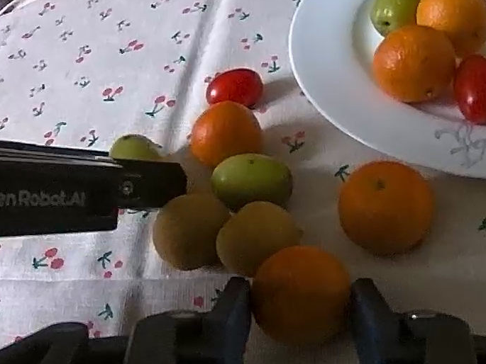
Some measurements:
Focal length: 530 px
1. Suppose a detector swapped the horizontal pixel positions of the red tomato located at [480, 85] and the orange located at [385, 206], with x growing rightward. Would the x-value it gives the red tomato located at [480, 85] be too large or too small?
too small
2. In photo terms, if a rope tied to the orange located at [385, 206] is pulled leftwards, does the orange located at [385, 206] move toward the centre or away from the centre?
toward the centre
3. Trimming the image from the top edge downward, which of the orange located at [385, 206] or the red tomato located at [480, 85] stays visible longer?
the orange
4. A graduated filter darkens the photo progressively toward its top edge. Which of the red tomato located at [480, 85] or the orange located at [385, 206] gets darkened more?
the red tomato
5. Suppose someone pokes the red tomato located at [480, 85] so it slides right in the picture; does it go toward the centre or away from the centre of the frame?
away from the centre
